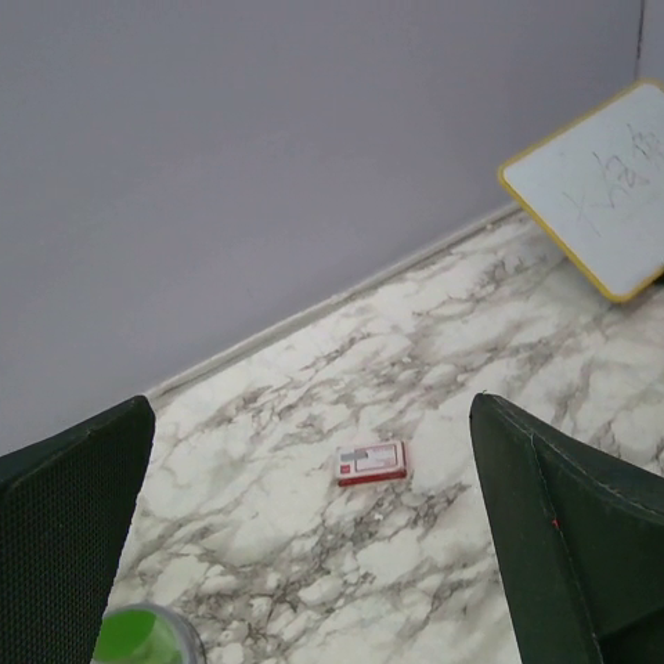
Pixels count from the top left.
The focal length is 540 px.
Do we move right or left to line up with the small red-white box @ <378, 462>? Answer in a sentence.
To bring the tool in line with the small red-white box @ <378, 462>, nudge it right.

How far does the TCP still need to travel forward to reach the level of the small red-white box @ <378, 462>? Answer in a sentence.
Measured along the approach axis, the fingertips are short of the small red-white box @ <378, 462> by 16.7 cm.

